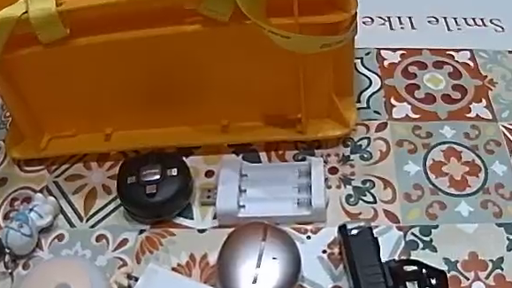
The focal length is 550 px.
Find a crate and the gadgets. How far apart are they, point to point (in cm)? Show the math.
Crate: at (171, 48), depth ~ 34.8 cm
Gadgets: at (256, 271), depth ~ 32.0 cm
Gap across the image ~ 15.3 cm
Depth gap = 34.8 - 32.0 = 2.8 cm
Total distance = sqrt(gap across the image**2 + depth gap**2) = sqrt(15.3**2 + 2.8**2) = 15.6 cm
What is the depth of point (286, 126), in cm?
40.7
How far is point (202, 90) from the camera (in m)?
0.386
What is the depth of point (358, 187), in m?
0.388
